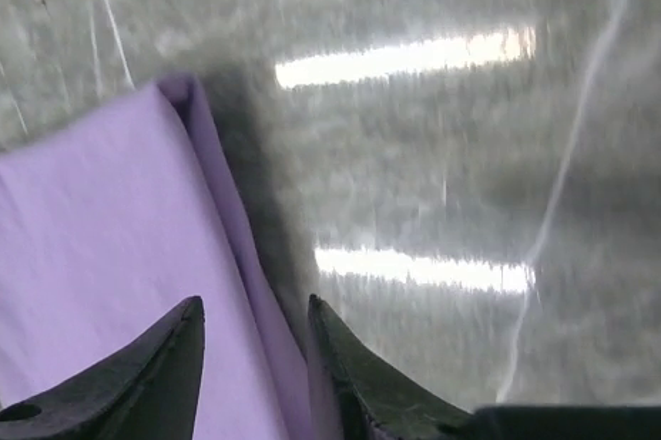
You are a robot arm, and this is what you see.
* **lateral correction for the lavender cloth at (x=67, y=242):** 93mm left
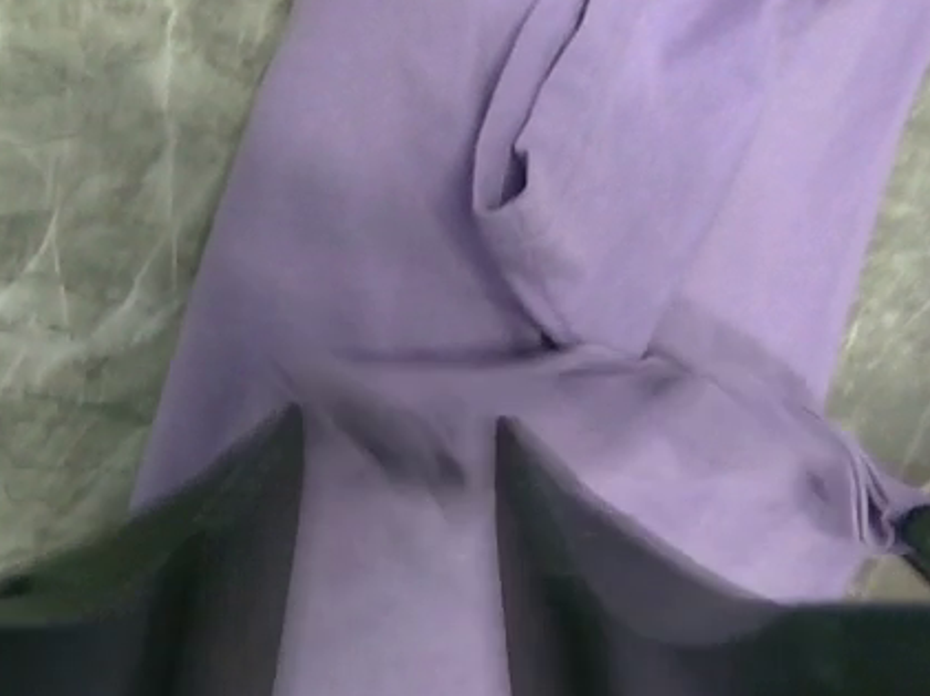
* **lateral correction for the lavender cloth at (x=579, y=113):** 41mm right
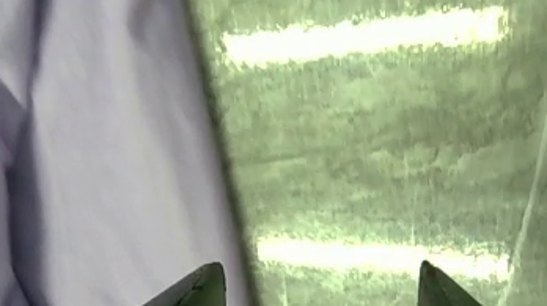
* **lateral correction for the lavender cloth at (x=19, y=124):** 128mm left
